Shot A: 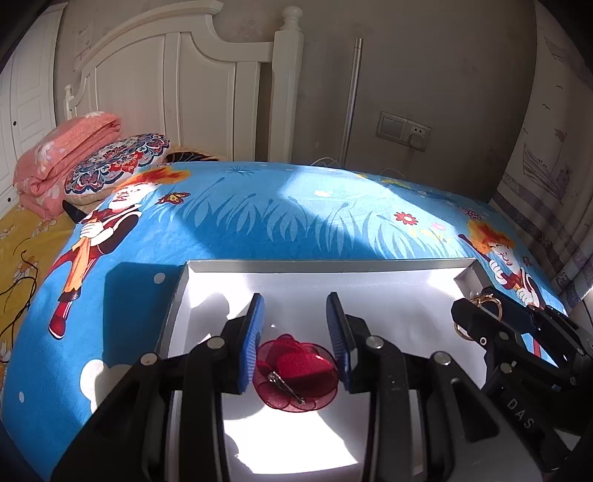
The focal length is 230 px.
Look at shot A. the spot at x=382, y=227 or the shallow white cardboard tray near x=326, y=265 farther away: The spot at x=382, y=227
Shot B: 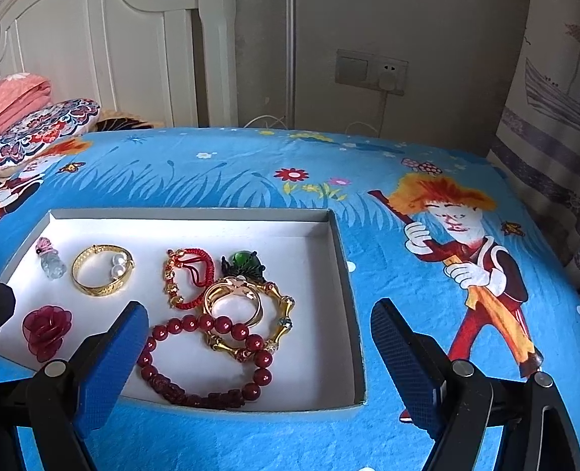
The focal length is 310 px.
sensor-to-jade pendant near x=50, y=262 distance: 8.8 inches
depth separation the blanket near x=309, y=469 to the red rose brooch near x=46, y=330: 1.0 inches
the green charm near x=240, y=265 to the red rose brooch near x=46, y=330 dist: 6.4 inches
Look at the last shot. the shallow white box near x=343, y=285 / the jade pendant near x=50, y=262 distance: 10.1 inches
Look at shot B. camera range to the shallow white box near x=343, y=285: 8.7 inches
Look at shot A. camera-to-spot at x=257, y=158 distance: 29.4 inches
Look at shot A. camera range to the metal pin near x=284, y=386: 3.1 inches
